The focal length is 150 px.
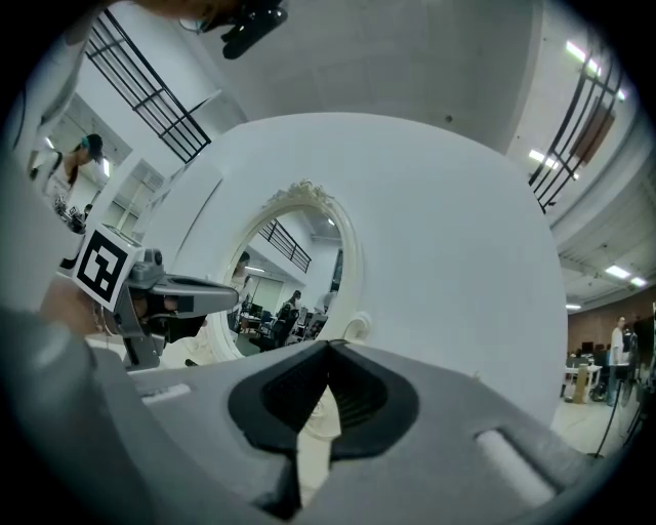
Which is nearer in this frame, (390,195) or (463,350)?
(463,350)

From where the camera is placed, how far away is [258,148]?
947 mm

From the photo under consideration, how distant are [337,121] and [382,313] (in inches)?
46.40

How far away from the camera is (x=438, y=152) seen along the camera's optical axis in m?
0.527

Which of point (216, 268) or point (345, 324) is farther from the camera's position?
point (216, 268)

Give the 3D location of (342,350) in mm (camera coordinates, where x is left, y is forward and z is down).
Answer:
(-8, 94, 58)

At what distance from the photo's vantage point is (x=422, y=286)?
13.54 inches

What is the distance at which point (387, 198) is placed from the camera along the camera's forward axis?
466 mm

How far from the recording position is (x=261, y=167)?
0.773 meters

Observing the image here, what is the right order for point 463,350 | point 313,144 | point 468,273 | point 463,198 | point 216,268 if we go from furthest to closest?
point 313,144 → point 216,268 → point 463,198 → point 468,273 → point 463,350

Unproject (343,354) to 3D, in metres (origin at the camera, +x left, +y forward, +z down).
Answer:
(-0.008, 0.089, 0.058)

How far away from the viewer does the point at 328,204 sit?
49.2 cm

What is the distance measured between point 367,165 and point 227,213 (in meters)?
0.708

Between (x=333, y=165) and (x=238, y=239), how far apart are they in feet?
1.652

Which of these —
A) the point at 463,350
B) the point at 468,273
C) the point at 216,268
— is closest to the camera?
the point at 463,350

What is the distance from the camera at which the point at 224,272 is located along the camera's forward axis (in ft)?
1.766

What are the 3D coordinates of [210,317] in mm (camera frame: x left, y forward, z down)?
(419, 445, 191)

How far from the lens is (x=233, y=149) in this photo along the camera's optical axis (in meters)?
1.159

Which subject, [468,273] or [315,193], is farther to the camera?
[315,193]

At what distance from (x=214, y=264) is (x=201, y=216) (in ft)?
1.729

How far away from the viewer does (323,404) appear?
0.271 metres

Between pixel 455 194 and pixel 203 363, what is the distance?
104.8cm

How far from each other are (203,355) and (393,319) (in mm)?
623
